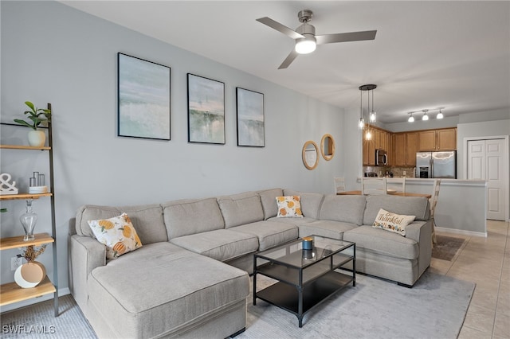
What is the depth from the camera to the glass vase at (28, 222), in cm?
215.2
